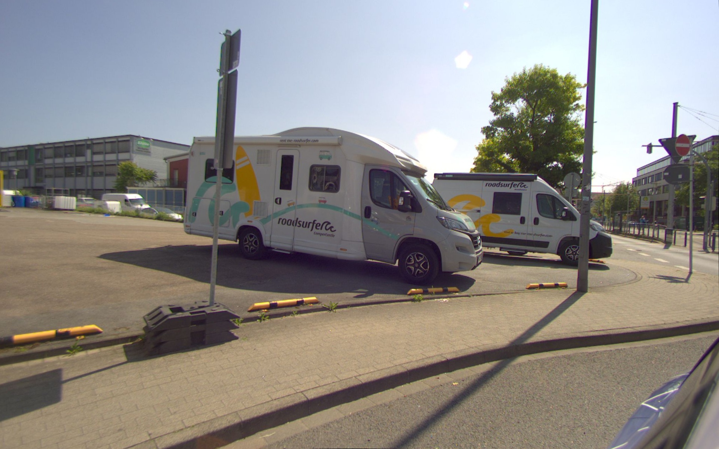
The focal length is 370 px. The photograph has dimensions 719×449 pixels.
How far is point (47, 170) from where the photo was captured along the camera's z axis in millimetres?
65488

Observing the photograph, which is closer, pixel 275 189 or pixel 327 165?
pixel 327 165

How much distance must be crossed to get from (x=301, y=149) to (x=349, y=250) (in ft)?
7.33

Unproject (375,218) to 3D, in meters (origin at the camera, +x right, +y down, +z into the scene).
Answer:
(0.40, -0.02, 7.05)

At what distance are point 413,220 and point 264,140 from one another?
140 inches

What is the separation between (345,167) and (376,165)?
595mm

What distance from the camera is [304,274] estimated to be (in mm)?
6934

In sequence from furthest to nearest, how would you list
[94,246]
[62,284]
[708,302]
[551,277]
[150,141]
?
[150,141], [94,246], [551,277], [708,302], [62,284]

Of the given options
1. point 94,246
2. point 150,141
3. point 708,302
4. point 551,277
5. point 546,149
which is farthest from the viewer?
point 150,141

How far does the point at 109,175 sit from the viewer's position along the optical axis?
189 ft

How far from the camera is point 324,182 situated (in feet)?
24.1

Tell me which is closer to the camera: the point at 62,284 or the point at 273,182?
the point at 62,284

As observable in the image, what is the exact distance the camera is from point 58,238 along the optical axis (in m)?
9.30

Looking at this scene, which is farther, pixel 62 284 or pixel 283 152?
pixel 283 152

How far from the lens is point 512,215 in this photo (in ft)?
37.3

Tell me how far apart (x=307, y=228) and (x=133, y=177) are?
4850cm

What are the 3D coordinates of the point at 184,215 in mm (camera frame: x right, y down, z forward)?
(-4134, -112, 9031)

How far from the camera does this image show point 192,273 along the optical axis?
6554 millimetres

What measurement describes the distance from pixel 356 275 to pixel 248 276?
6.45 feet

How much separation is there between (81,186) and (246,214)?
6803cm

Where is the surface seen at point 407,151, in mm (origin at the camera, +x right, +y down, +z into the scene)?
(1213, -1501, 8472)

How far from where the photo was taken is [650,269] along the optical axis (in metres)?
10.2

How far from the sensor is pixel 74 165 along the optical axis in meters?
61.7
